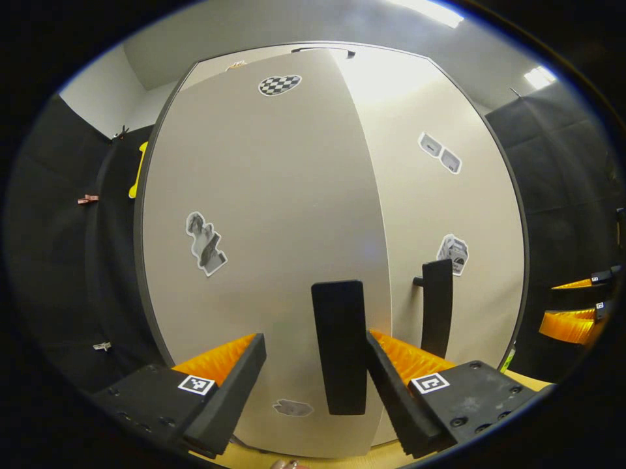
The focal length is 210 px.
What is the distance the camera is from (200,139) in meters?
0.180

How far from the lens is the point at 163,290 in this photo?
0.559 ft

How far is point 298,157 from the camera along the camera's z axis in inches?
6.29

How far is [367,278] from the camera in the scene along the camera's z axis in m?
0.143

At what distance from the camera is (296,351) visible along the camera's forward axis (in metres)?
0.146

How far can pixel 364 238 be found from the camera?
5.74 inches

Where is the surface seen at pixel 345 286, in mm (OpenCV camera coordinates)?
(19, 35, 119)

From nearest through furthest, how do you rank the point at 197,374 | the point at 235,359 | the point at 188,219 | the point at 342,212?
the point at 197,374 → the point at 235,359 → the point at 342,212 → the point at 188,219

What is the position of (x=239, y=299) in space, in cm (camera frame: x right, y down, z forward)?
(-6.1, 6.0, 15.7)

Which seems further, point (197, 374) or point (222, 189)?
point (222, 189)

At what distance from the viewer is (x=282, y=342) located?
0.148 m

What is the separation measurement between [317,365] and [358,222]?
13.7 centimetres

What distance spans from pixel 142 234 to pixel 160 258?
47 millimetres

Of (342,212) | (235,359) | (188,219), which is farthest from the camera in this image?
(188,219)

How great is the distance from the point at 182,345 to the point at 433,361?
23.1 cm

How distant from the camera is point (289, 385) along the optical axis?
5.63 inches

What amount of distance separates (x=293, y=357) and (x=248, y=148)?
0.212 meters

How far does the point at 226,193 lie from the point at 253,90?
148 millimetres

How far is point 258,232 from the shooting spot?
15.9 cm

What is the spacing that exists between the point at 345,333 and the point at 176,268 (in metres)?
0.166

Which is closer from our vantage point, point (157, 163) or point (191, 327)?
point (191, 327)

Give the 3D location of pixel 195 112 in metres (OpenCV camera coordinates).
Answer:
(-0.147, -0.177, 0.189)

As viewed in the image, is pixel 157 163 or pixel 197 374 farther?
pixel 157 163
